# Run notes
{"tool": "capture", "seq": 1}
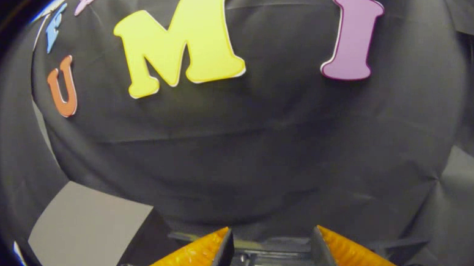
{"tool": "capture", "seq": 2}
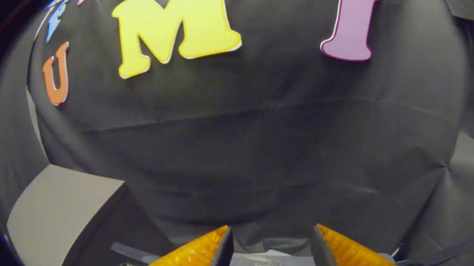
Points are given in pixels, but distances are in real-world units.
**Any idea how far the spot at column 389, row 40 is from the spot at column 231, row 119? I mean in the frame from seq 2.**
around 47.3 cm

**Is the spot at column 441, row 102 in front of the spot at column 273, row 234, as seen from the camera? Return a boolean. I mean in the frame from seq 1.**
true

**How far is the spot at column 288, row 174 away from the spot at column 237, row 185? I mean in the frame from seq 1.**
around 19.0 cm

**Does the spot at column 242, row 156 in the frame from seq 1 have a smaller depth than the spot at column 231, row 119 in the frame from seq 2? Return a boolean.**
false

